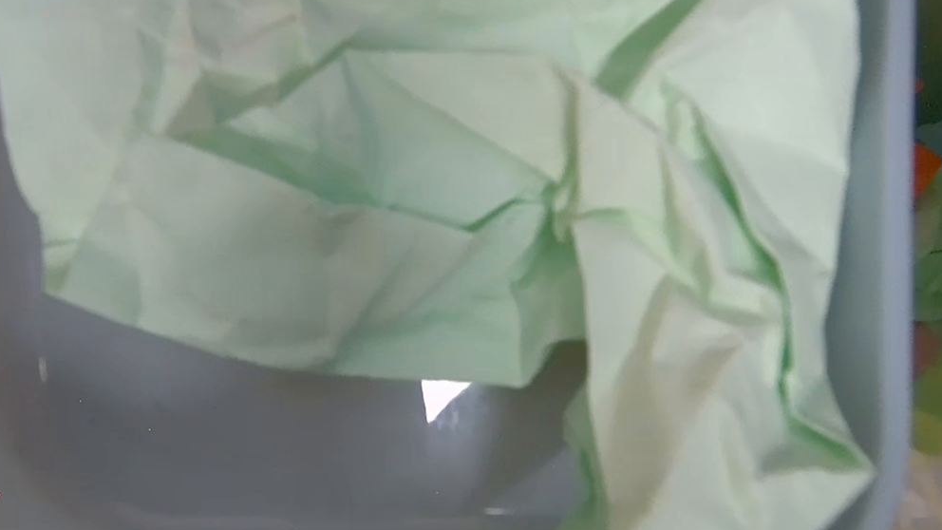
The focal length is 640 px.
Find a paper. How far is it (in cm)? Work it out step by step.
Location: (417, 0)
Endpoints: (30, 203), (844, 180)
Size in pixels = √((844 − 30)² + (203 − 180)²) = 814 px
Actual size ≈ 9.4 cm
Distance = focal length × actual size / size in pixels = 640 × 9.4 / 814 = 7.4 cm
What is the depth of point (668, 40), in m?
0.074
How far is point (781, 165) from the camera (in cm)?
7.4
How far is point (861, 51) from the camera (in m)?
0.077
